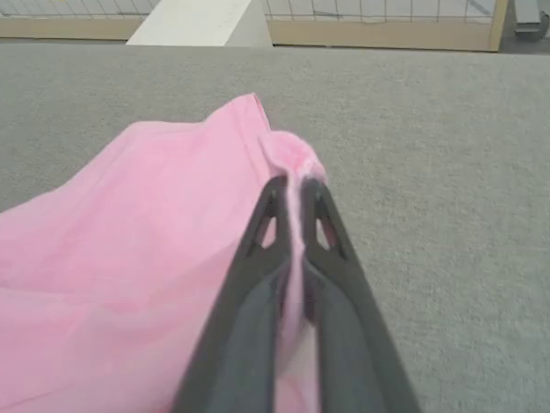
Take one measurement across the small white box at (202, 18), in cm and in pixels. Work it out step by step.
Actual size ≈ 25.1 cm
Edges: (146, 18), (264, 18)
Size in pixels = 264 - 146 = 118 px
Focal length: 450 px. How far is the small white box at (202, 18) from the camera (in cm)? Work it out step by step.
Depth = focal length · actual size / size in pixels = 450 · 25.1 / 118 = 95.7 cm
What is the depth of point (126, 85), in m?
0.421
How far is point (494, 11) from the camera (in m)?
0.818
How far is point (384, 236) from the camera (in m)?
0.259
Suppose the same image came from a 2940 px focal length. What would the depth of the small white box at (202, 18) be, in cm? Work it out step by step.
Depth = focal length · actual size / size in pixels = 2940 · 25.1 / 118 = 625.4 cm
